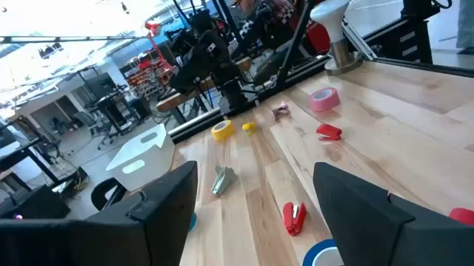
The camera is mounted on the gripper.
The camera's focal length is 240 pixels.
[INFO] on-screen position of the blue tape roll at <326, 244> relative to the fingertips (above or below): Below.
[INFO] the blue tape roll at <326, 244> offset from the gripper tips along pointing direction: 8.2 centimetres.
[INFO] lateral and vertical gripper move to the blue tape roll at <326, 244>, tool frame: 7.4 centimetres right / 12.1 centimetres down.
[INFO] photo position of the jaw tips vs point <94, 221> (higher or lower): Higher.
